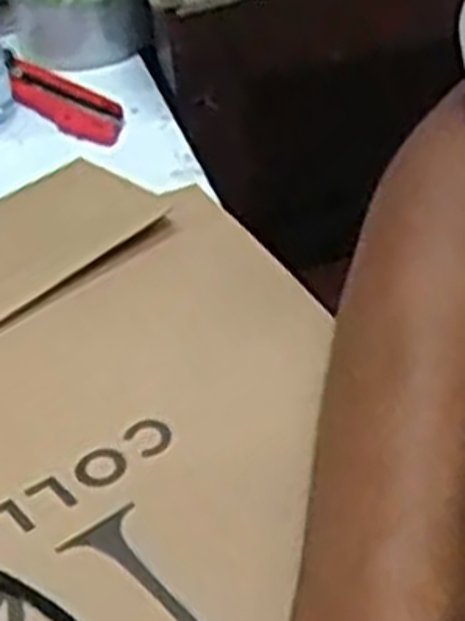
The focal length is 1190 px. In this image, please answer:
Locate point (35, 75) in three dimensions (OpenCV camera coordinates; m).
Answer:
(-0.130, -0.155, 0.789)

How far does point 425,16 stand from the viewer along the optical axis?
71.6cm

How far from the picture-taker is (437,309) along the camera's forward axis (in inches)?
14.94

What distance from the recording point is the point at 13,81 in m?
0.751

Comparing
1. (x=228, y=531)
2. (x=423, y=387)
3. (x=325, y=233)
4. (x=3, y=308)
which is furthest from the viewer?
(x=325, y=233)

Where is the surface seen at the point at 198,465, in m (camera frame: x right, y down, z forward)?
(-0.012, 0.056, 0.431)

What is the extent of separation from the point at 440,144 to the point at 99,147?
325 mm

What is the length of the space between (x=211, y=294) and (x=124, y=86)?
31.7 cm

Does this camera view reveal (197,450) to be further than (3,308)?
No

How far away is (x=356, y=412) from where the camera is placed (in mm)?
363

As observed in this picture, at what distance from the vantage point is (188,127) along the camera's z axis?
0.706 meters

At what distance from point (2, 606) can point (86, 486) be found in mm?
57

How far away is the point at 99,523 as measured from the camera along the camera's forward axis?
16.42 inches

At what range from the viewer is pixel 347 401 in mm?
371

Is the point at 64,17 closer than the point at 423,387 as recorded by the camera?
No

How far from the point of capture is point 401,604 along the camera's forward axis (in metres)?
0.304

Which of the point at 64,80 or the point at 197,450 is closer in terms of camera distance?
the point at 197,450

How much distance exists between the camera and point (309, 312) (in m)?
0.482

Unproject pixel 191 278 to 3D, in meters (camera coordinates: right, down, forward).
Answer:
(-0.017, -0.014, 0.504)

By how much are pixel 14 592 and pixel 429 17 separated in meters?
0.464

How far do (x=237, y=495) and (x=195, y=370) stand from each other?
0.207ft

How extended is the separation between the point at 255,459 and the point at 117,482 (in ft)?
0.162

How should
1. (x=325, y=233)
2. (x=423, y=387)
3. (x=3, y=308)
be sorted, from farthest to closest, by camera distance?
1. (x=325, y=233)
2. (x=3, y=308)
3. (x=423, y=387)
